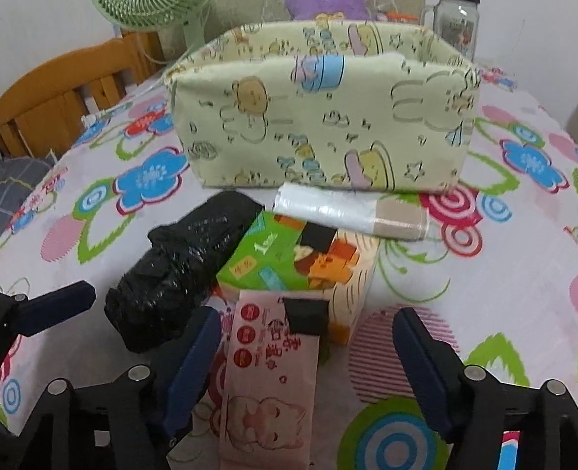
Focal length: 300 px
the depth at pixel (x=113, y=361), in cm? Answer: 14.5
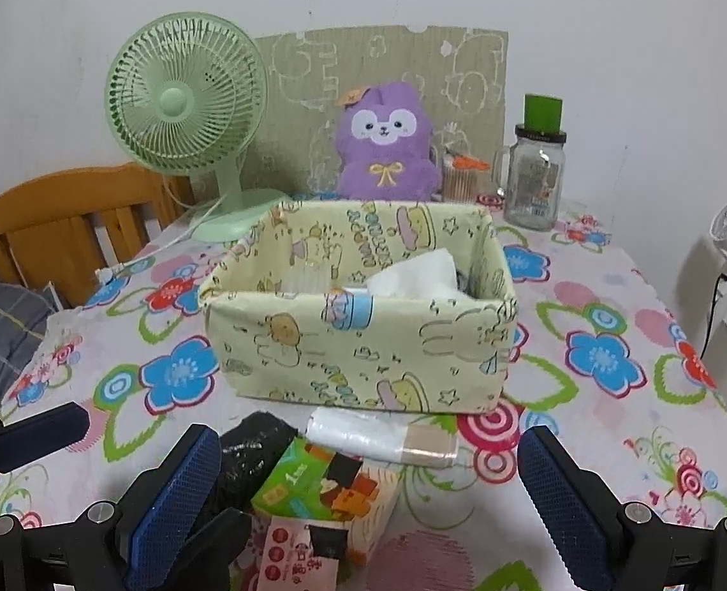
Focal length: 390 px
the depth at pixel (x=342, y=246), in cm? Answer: 35.9
